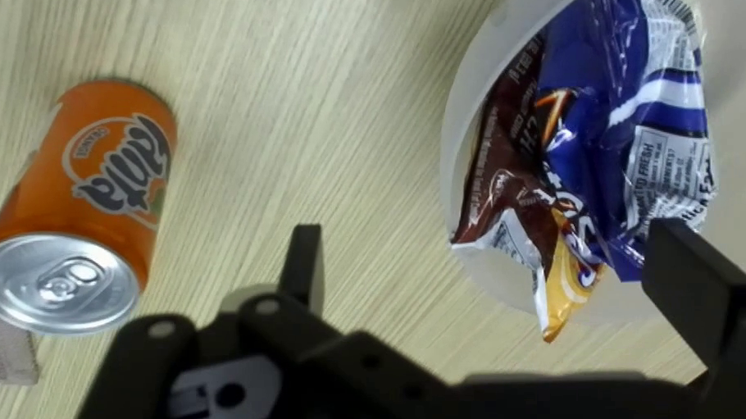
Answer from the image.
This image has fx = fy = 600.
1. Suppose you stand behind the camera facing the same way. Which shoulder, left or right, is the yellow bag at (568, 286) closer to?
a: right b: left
a
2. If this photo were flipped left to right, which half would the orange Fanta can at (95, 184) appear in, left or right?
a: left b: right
b
